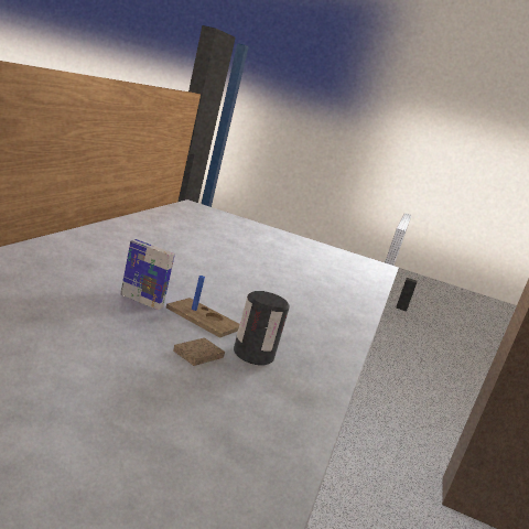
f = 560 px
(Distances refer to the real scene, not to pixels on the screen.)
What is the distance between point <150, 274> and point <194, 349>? 8.0 inches
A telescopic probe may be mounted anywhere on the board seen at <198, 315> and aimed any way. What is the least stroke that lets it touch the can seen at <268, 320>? 1.4 inches
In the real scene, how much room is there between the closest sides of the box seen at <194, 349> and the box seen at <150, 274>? 5.3 inches
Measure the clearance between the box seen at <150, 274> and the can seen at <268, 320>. 6.8 inches
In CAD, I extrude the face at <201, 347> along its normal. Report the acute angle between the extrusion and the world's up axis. 0 degrees
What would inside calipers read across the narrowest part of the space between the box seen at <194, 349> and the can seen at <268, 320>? 1.0 inches
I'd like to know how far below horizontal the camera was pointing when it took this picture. 17 degrees
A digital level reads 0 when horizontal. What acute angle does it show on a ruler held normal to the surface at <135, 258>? 0 degrees
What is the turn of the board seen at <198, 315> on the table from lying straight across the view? 33 degrees
